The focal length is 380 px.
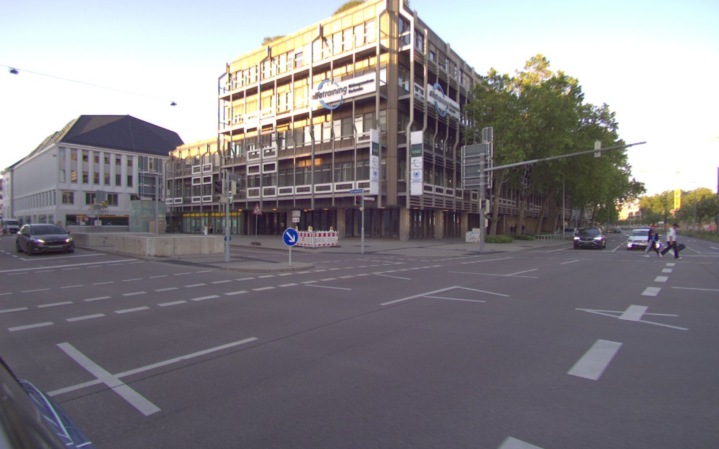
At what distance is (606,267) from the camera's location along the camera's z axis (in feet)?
46.3

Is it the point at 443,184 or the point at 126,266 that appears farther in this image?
the point at 443,184

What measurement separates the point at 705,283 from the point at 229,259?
15.1 m

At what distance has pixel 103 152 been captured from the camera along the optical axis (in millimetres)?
59398

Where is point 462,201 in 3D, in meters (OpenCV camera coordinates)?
(11.29, -2.48, 41.57)

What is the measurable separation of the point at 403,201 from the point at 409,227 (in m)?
2.94

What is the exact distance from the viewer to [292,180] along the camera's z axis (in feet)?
142

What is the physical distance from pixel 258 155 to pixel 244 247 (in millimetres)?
17609

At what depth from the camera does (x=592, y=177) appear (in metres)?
39.6

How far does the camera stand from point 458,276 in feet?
36.7

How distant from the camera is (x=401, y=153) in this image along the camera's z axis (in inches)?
1280

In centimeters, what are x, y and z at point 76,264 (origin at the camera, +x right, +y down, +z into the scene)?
(-1069, 147, 1408)

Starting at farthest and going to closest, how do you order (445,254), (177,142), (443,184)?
(177,142), (443,184), (445,254)

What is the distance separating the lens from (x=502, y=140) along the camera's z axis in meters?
31.3

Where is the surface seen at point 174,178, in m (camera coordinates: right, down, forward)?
(-27.50, -6.60, 55.52)

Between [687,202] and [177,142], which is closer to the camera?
[177,142]

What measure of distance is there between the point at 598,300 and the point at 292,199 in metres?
32.0

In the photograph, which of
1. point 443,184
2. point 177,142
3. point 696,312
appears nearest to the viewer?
point 696,312

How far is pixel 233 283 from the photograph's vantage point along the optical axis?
9.68 m

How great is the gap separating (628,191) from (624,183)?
34.4 feet

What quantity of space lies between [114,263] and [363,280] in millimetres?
10269

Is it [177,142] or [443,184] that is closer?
[443,184]

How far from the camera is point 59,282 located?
9.98 meters
